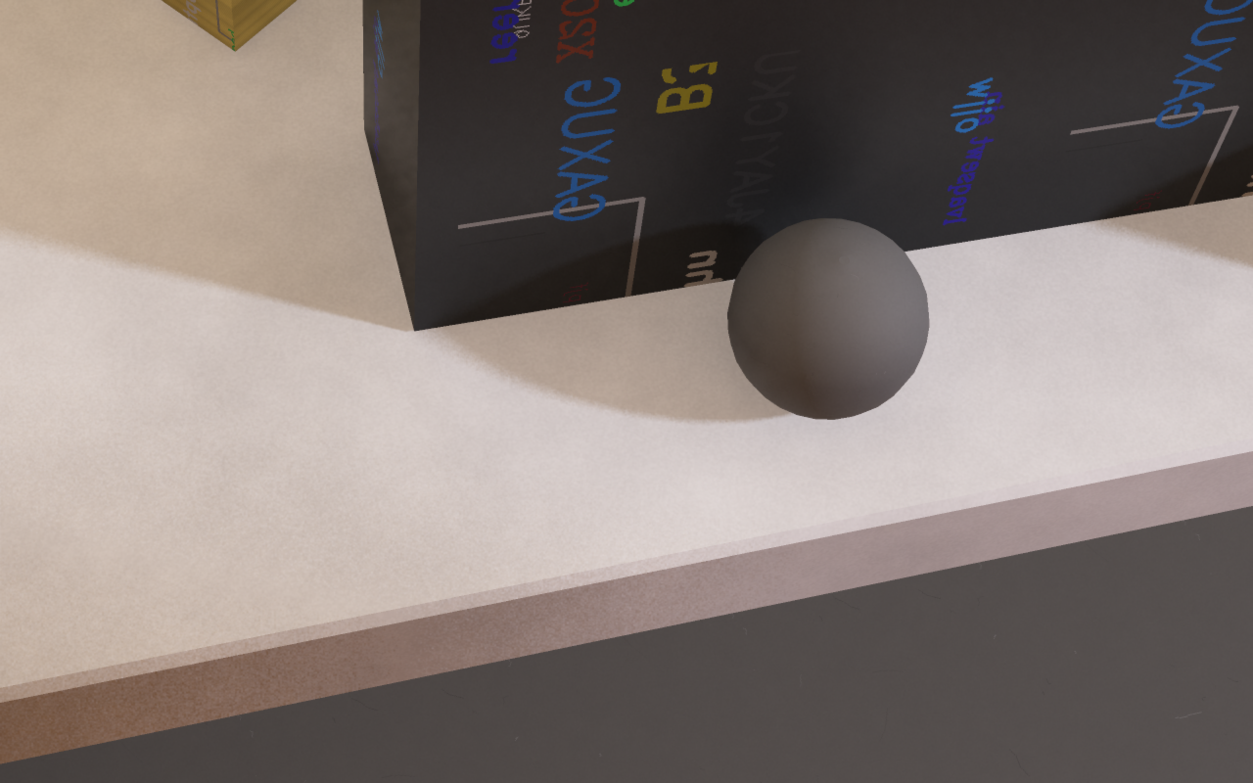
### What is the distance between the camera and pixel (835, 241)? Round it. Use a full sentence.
From the viewpoint of this photo, pixel (835, 241) is 47 cm away.

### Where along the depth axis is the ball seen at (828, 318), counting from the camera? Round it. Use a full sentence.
Judging by eye, the ball seen at (828, 318) is 46 cm from the camera.

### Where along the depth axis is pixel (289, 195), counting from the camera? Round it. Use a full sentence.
From where the picture was taken, pixel (289, 195) is about 51 cm away.

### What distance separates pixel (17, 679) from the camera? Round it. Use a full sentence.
The camera's distance to pixel (17, 679) comes out to 44 cm.

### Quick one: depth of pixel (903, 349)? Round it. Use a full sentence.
Relative to the camera, pixel (903, 349) sits at a depth of 47 cm.

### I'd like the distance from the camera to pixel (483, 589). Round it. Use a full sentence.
The depth of pixel (483, 589) is 46 cm.

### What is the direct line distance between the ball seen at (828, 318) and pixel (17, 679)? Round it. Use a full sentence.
The straight-line distance between the ball seen at (828, 318) and pixel (17, 679) is 17 cm.

